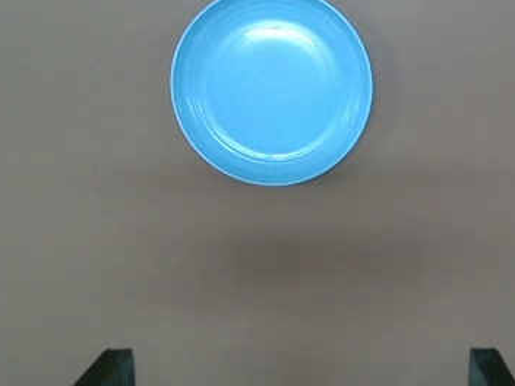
How should I move — left/right, up/down — so the gripper aims at the blue plate at (274, 86)? Report lengths in millimetres.
Adjust 56 mm left and 86 mm up.
The blue plate at (274, 86) is how far from the camera? Report lengths in millimetres.
The camera is 574 mm from the blue plate at (274, 86).
